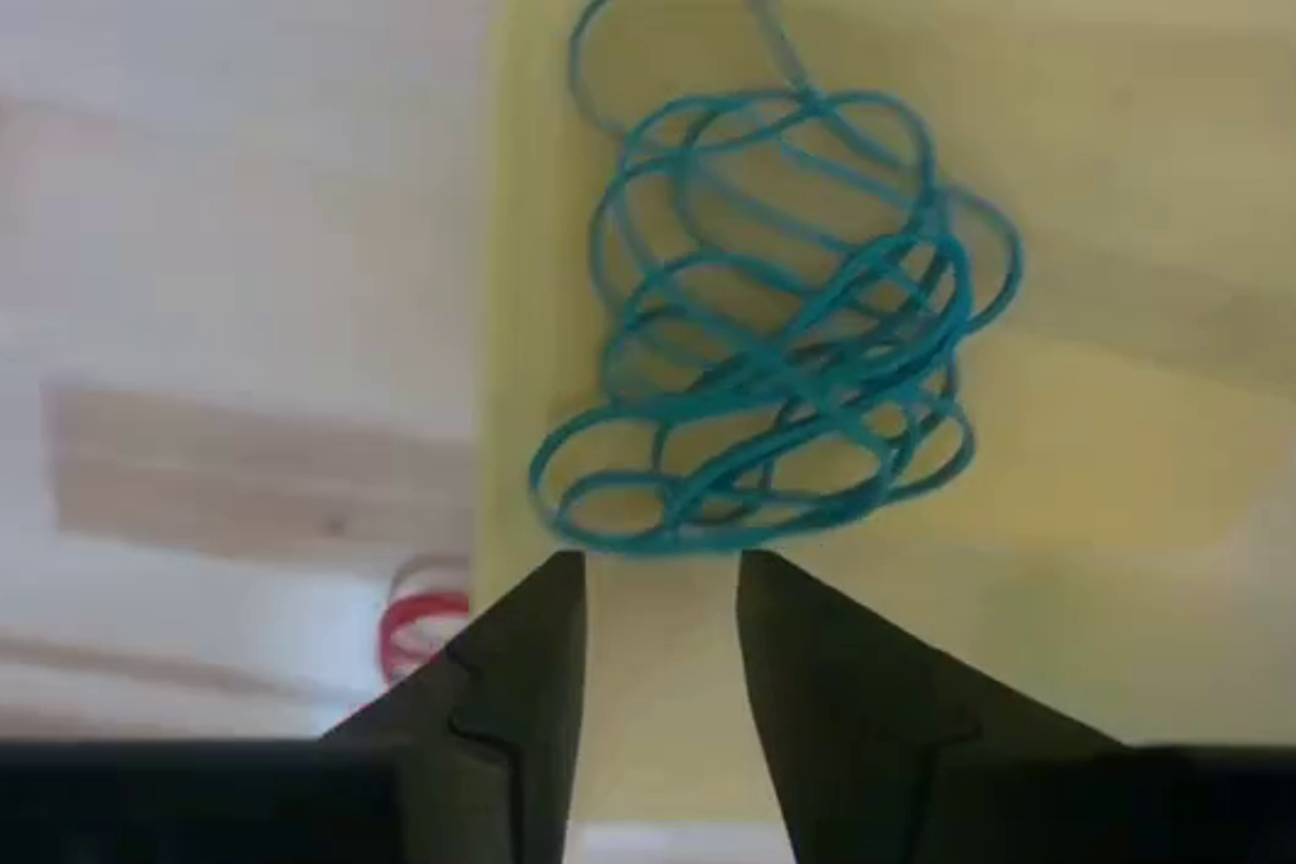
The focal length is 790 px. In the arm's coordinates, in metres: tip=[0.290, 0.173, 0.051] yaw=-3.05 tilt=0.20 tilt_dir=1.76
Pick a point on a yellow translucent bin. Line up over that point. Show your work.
Yellow translucent bin: pixel (1153, 120)
Going straight down, the gripper lands at: (636, 381)
Error right in the image ≈ 0.092 m
Error up in the image ≈ 0.049 m
Image right, in the arm's axes = (cos(yaw), sin(yaw)) = (cos(-3.05), sin(-3.05)) = (-0.996, -0.091)
Image up, in the arm's axes = (-sin(yaw), cos(yaw)) = (0.091, -0.996)
Move = error right · image right + error up · image up = 0.092 · (-0.996, -0.091) + 0.049 · (0.091, -0.996) = (-0.087, -0.057) m
New position = tip + move = (0.290, 0.173) + (-0.087, -0.057) = (0.203, 0.116) m
Length of the move = √((-0.087)² + (-0.057)²) = 0.104 m
Lined up to begin with (within 0.02 m)? 0.104 ≥ 0.02, so no
